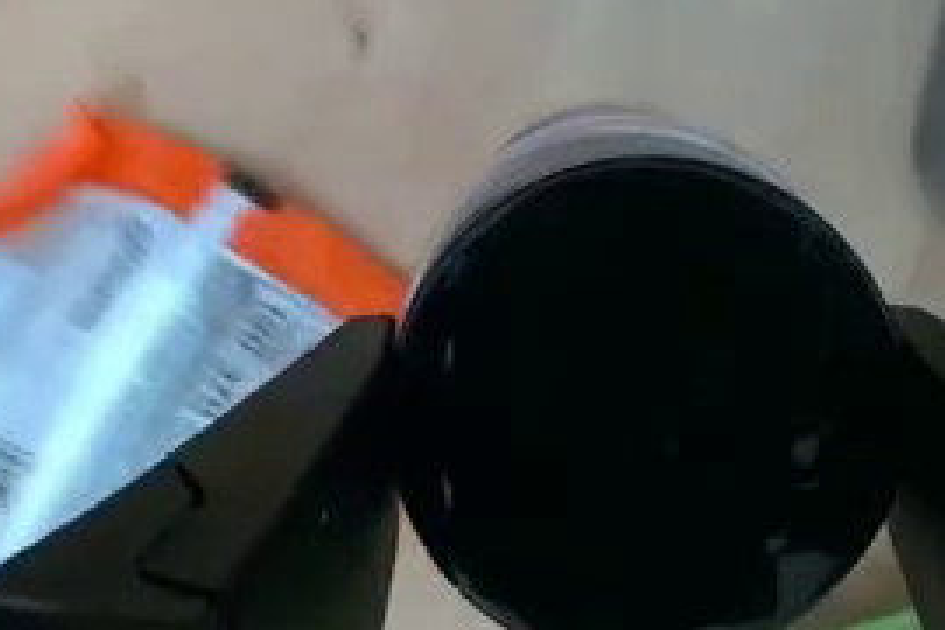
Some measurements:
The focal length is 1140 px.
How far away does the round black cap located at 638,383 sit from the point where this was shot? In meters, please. The estimated depth of the round black cap located at 638,383 from the camera is 0.093 meters.
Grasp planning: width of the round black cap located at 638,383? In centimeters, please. The physical width of the round black cap located at 638,383 comes out to 4.3 centimeters.
